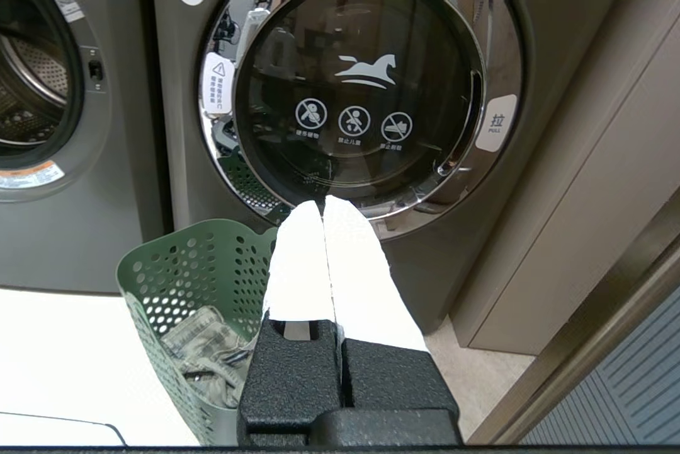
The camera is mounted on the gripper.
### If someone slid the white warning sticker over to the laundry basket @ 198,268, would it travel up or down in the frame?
down

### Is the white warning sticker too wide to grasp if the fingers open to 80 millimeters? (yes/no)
no

